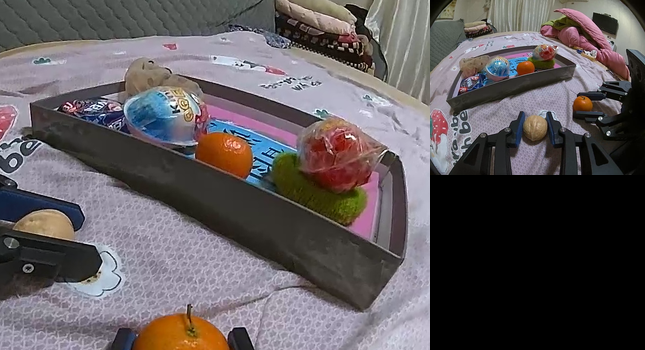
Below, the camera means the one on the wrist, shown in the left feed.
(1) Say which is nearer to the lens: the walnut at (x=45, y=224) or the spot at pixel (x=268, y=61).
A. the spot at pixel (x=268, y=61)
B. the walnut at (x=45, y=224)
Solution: B.
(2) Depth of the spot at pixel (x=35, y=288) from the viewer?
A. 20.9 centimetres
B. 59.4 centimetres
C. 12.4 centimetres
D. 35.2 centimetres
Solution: C.
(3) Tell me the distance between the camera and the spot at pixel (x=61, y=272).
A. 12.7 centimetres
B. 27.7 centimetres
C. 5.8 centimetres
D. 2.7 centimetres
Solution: A.
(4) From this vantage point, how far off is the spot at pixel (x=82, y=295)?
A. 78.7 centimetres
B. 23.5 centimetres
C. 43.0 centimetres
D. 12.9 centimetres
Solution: D.
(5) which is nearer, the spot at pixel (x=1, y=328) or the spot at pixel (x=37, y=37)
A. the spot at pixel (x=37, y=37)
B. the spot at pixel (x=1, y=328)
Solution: B.
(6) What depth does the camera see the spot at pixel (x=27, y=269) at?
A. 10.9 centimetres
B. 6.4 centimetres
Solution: A.
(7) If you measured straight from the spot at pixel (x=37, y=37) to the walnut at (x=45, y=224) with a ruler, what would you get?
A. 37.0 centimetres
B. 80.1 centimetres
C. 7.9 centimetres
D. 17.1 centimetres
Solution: B.
